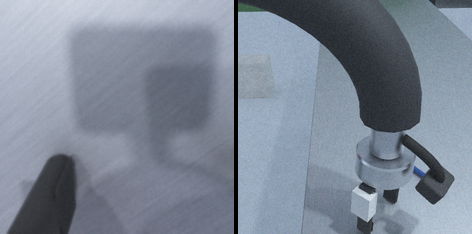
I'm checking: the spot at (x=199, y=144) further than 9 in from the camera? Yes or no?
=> No.
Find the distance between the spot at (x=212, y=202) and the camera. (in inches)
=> 4.7 in.
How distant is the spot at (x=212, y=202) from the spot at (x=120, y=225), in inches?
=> 1.6 in.
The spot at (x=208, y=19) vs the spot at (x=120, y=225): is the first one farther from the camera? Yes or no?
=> No.
